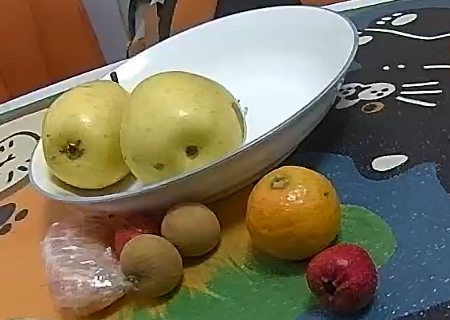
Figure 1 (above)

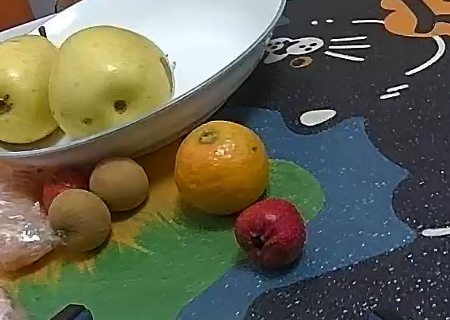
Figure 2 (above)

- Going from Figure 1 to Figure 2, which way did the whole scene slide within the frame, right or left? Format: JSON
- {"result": "left"}
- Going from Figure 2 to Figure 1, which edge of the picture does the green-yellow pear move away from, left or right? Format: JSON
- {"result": "left"}
